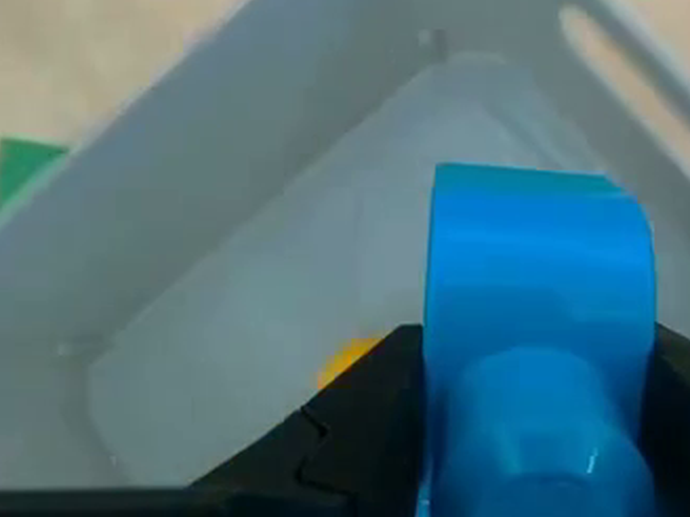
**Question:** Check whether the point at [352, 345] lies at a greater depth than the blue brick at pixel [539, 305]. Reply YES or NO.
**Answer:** YES.

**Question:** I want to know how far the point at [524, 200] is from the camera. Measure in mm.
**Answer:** ~95 millimeters.

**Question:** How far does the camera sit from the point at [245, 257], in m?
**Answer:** ~0.222 meters.

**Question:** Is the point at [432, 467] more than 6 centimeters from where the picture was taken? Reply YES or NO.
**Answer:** YES.

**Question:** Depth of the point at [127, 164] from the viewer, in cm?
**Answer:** ~16.0 centimeters.

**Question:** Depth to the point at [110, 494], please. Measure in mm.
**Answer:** ~38 millimeters.

